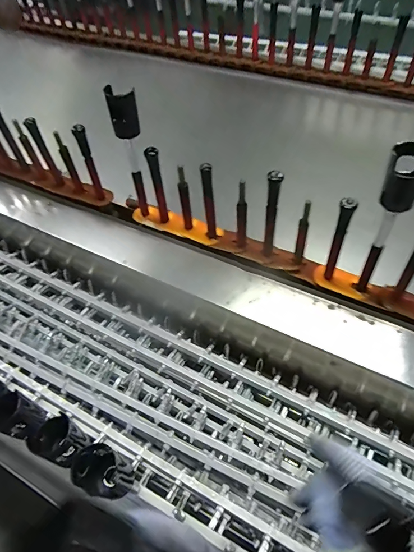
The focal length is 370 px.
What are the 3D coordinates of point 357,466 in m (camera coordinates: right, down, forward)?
(0.215, 0.272, 0.509)

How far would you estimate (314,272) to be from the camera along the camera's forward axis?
22.74 inches

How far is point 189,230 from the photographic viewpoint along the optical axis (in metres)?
0.66

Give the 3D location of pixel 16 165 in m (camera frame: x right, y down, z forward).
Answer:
(-0.415, -0.240, 0.828)

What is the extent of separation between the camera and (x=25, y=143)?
0.75m

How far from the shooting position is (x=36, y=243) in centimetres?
87.0

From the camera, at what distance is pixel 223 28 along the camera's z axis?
3.676ft

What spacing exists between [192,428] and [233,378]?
10.5cm

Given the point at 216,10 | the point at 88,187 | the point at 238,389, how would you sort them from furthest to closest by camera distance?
the point at 216,10 > the point at 88,187 > the point at 238,389

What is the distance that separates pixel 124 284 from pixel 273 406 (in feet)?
1.29

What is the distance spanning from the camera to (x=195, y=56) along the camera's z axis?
117.1 centimetres

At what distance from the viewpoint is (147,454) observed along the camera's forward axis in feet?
1.79

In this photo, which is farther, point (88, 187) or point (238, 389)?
point (88, 187)

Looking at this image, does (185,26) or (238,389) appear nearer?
(238,389)

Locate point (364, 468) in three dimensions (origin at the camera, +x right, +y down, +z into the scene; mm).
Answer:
(225, 274, 508)

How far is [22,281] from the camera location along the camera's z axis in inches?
32.18

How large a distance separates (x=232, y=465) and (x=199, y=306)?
29.2 centimetres

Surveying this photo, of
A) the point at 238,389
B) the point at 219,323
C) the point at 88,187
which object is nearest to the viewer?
the point at 238,389

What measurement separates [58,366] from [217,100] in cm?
91.3

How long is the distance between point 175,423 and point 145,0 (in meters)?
1.22

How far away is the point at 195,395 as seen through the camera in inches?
24.93

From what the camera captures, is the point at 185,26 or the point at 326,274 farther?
the point at 185,26

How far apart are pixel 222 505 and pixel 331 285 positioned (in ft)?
1.16
